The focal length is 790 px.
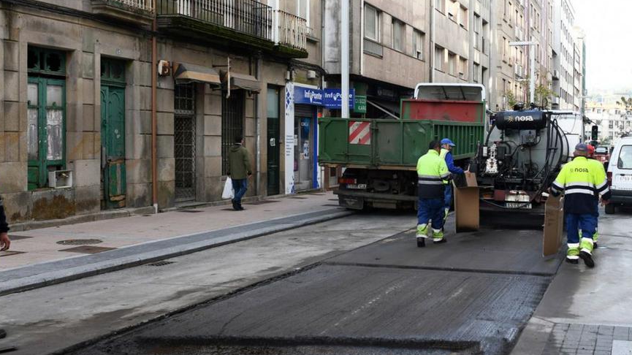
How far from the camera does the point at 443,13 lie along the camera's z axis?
1641 inches

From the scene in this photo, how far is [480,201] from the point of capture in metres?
15.8

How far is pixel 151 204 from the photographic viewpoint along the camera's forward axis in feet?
61.3

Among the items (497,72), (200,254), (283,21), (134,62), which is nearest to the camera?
(200,254)

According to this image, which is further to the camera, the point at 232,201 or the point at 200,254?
the point at 232,201

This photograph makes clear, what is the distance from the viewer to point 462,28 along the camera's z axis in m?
46.0

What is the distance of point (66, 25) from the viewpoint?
15.9 metres

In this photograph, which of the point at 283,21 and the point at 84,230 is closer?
the point at 84,230

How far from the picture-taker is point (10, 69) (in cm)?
1456

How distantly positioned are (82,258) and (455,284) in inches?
211

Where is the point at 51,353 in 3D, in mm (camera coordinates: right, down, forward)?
(-2084, 1394, 6363)

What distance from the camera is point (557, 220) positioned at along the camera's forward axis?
450 inches

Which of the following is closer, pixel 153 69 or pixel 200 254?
pixel 200 254

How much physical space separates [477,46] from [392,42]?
1860 centimetres

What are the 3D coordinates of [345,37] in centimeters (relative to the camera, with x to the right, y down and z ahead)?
(79, -374, 2115)

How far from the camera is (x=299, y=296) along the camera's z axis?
8.72 m

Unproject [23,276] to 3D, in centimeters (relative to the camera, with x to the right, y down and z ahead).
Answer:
(-357, 121, 986)

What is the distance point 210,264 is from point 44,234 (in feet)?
14.1

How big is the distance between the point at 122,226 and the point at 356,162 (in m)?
5.48

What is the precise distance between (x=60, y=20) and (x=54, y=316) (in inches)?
366

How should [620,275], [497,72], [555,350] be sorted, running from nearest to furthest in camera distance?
[555,350] → [620,275] → [497,72]

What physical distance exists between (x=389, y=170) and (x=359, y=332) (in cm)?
1156

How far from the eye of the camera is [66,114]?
16278 mm
